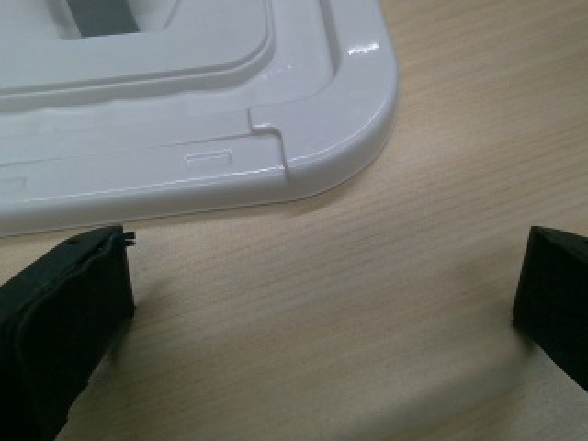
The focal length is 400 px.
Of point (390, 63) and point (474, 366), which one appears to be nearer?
point (474, 366)

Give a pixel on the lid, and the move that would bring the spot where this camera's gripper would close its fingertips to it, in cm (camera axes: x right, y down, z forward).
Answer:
(146, 101), offset (-5.3, -4.2, 0.7)

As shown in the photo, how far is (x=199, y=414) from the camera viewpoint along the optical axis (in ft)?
0.29

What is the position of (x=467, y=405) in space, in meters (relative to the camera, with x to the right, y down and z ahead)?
(0.039, 0.042, 0.090)

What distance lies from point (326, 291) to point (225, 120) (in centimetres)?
5.5

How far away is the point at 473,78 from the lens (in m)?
0.13

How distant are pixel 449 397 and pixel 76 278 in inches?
3.22

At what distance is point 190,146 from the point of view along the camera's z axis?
108 millimetres

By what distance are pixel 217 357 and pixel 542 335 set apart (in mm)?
69

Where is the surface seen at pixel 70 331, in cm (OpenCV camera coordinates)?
(-3.8, 1.9, 6.6)

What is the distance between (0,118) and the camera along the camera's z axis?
0.12 m

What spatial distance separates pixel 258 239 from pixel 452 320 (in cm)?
5.3

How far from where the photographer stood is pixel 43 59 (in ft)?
0.39

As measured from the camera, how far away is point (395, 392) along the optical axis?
0.09m

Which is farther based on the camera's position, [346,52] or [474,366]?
[346,52]

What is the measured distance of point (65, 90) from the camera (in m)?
0.12

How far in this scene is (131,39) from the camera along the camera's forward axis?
0.400ft
